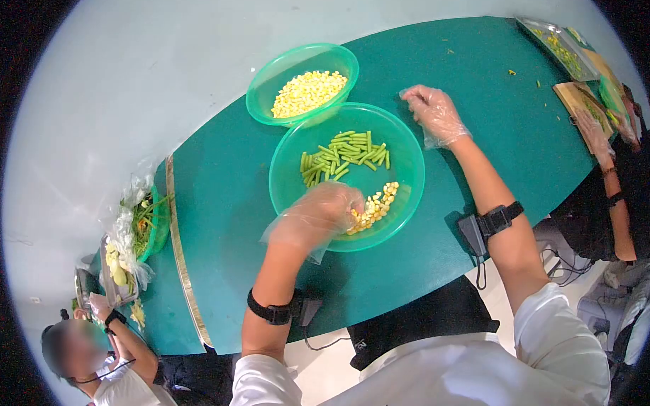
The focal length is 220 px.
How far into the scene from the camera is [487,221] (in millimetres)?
266

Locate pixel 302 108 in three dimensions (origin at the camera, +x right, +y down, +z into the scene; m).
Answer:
(-0.049, -0.202, 0.434)

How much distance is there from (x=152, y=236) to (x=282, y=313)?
15.90 inches

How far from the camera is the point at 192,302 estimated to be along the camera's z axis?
433 millimetres

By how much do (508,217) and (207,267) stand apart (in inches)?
23.55

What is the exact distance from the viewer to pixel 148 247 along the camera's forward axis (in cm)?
41.0

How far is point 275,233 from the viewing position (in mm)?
258

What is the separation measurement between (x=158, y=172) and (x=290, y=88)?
1.640ft

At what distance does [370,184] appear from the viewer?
0.372m

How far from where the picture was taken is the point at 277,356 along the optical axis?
282mm

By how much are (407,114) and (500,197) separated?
9.57 inches

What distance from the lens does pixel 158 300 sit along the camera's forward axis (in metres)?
0.463

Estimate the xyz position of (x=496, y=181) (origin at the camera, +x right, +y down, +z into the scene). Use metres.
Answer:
(0.266, -0.038, 0.261)

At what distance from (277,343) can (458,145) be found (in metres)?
0.425

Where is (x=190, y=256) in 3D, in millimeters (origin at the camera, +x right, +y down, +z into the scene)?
(-337, 128, 459)

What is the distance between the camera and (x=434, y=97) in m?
0.304

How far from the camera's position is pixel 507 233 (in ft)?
0.788

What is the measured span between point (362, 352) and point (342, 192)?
0.360 metres
